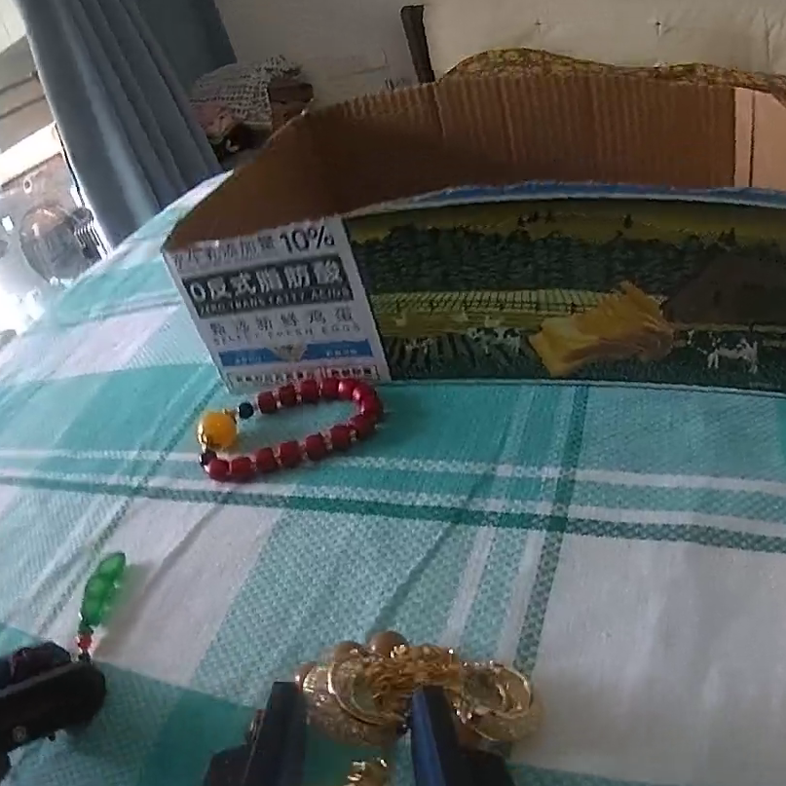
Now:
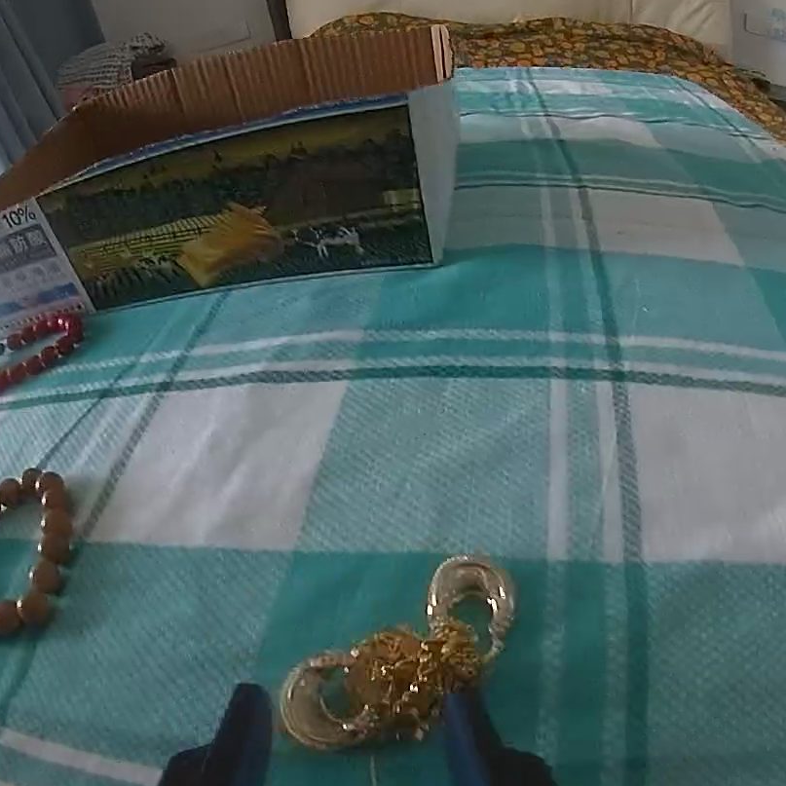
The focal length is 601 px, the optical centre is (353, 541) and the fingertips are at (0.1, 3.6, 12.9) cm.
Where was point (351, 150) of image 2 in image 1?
[782, 253]
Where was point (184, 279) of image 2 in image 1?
[531, 362]
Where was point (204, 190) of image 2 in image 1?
[595, 259]
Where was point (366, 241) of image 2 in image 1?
[764, 360]
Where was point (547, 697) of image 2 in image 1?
out of view
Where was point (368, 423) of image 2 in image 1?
out of view
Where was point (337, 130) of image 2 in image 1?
[778, 226]
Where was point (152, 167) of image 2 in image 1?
[535, 212]
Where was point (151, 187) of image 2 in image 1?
[524, 238]
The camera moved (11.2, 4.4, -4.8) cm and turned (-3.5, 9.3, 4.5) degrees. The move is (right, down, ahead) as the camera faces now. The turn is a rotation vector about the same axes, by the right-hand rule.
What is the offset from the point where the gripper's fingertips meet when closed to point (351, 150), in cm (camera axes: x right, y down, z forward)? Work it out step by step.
Same point in image 1: (782, 253)
Lens distortion: too large to triangulate
Depth ≈ 20.7 cm
Right of the camera ≈ -0.1 cm
Down from the camera ≈ -16.0 cm
Offset = (right, down, depth) - fingertips = (-0.1, -16.0, 20.7) - (0.1, 3.6, 12.9) = (-0.2, -19.6, 7.8) cm
Between the fingers? no
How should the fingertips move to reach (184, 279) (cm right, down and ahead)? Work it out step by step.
Same point in image 1: (531, 362)
Lens distortion: too large to triangulate
Depth ≈ 27.2 cm
Right of the camera ≈ -8.5 cm
Down from the camera ≈ -13.2 cm
Offset = (right, down, depth) - fingertips = (-8.5, -13.2, 27.2) - (0.1, 3.6, 12.9) = (-8.6, -16.8, 14.3) cm
Between the fingers? no
